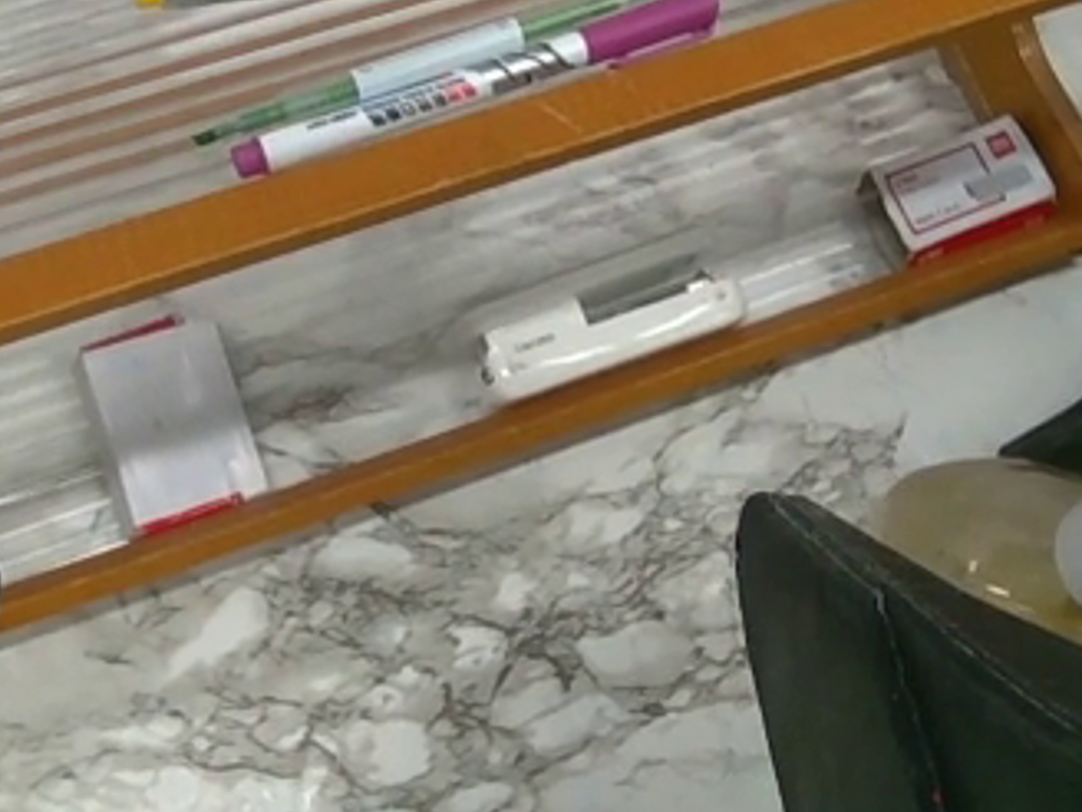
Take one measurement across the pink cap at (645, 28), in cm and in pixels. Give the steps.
Actual size ≈ 3.9 cm
Endpoints: (589, 47), (718, 4)
Size in pixels = √((718 − 589)² + (47 − 4)²) = 136 px
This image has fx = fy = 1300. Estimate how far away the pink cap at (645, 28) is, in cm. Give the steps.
Distance from the camera = focal length × actual size / size in pixels = 1300 × 3.9 / 136 = 37.3 cm
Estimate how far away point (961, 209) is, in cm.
50.1
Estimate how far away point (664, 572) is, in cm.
46.8
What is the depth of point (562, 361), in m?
0.461
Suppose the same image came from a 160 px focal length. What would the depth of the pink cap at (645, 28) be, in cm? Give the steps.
Distance from the camera = focal length × actual size / size in pixels = 160 × 3.9 / 136 = 4.6 cm
